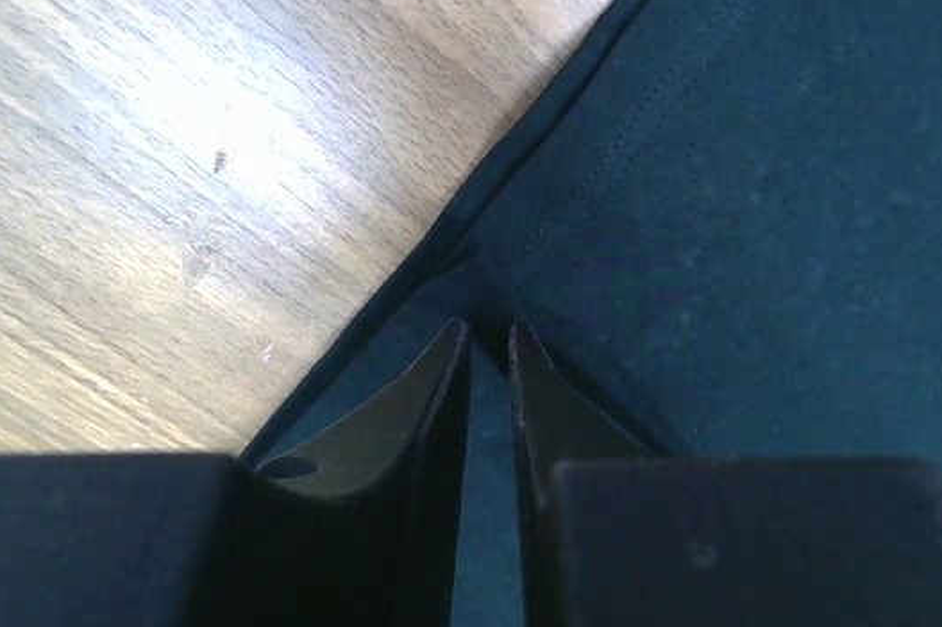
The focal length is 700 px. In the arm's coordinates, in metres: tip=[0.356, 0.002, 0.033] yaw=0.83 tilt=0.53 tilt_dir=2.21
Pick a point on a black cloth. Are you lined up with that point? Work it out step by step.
Black cloth: at (780, 217)
Where the gripper would land: (480, 303)
Offset right in the picture ≈ 0.072 m
Offset up in the picture ≈ 0.019 m
Picture right, in the arm's axes = (cos(yaw), sin(yaw)) = (cos(0.83), sin(0.83)) = (0.675, 0.738)
Picture up, in the arm's axes = (-sin(yaw), cos(yaw)) = (-0.738, 0.675)
Move = offset right * picture right + offset up * picture up = 0.072 * (0.675, 0.738) + 0.019 * (-0.738, 0.675) = (0.035, 0.066) m
New position = tip + move = (0.356, 0.002) + (0.035, 0.066) = (0.391, 0.068) m
Distance to move = sqrt(0.035^2 + 0.066^2) = 0.075 m
Lined up (within 0.02 m)? 0.075 >= 0.02, so no
